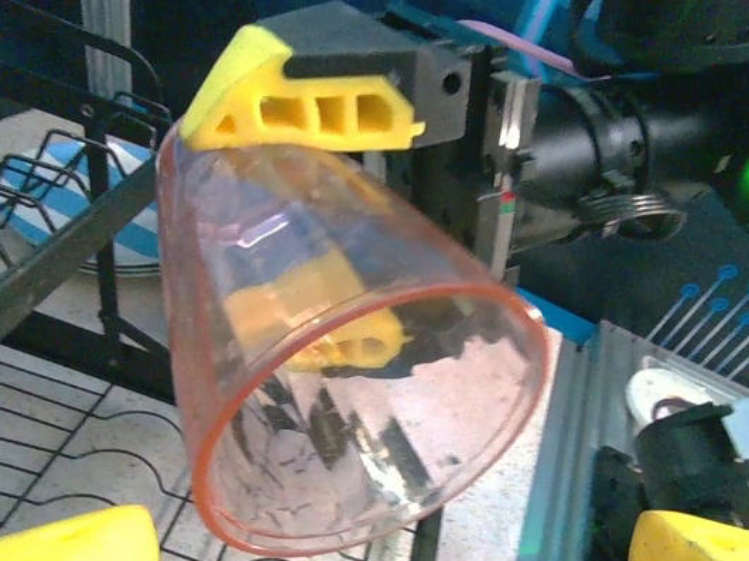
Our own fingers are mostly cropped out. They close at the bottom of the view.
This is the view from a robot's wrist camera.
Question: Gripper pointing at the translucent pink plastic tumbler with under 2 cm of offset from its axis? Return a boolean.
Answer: true

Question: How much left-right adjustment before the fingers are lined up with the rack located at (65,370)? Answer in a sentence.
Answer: Lining my fingers up with the rack located at (65,370) takes a sideways move of 25.8 cm to the left.

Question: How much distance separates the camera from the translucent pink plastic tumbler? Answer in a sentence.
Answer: From the look of it, the translucent pink plastic tumbler is 13.5 cm from the camera.

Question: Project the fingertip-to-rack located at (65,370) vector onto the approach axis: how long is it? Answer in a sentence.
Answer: The along-axis distance from the fingertips to the rack located at (65,370) works out to 29.9 cm.

